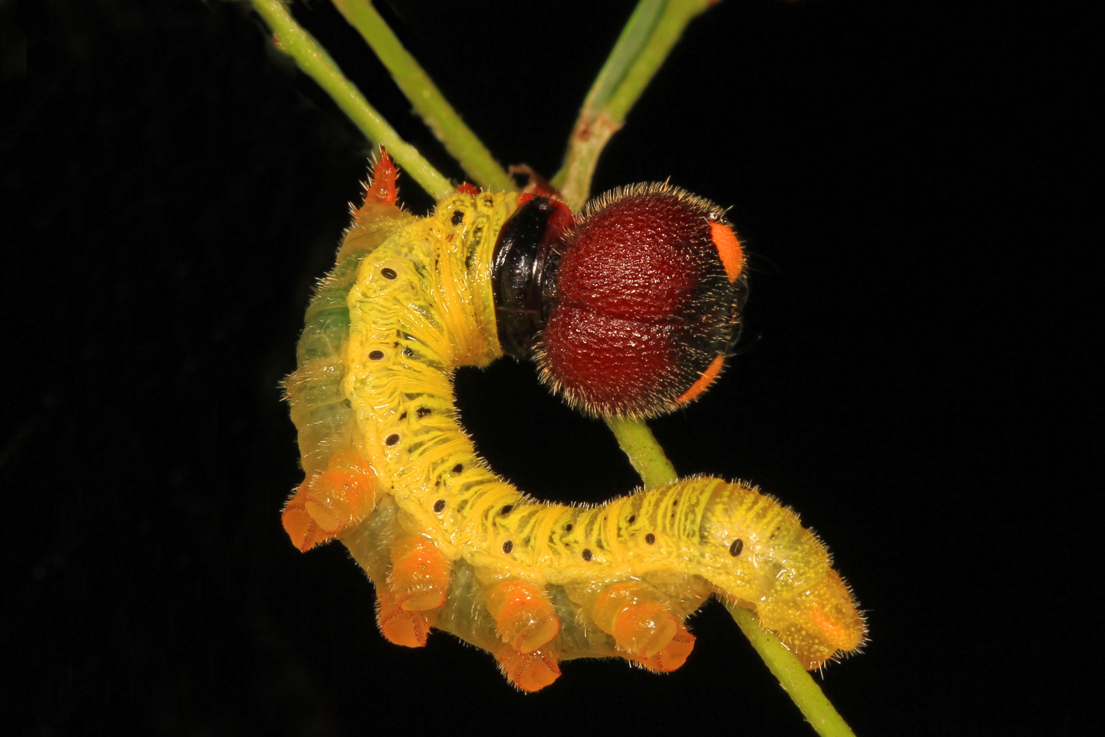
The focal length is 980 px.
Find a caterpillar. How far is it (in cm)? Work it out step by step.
Pixel: (596, 353)
Opposite edges: (348, 229), (808, 666)
Size in the image = √((808 − 348)² + (666 − 229)²) = 634 px
Physical size ≈ 1.3 cm
Depth = focal length × physical size / size in the image = 980 × 1.3 / 634 = 2.0 cm
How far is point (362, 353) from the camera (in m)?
0.021
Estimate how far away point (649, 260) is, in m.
0.020
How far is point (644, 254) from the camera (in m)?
0.020
